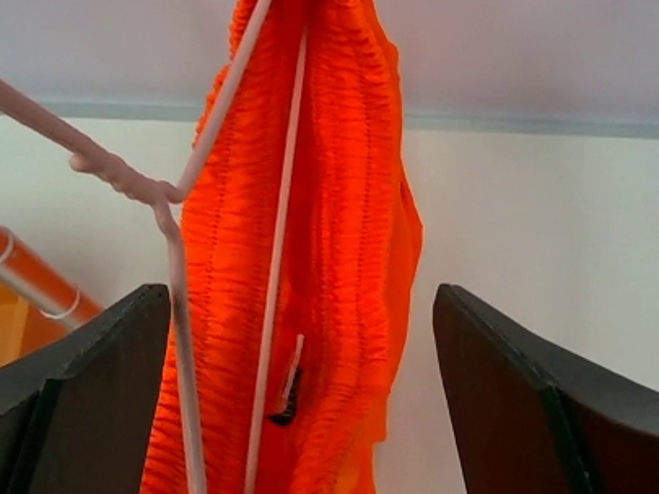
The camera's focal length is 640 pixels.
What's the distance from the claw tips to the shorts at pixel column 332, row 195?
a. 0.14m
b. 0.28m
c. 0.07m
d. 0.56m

a.

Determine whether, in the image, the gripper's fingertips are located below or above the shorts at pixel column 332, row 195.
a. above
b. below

b.

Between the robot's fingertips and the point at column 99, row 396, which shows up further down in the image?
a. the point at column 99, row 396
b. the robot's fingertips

a.

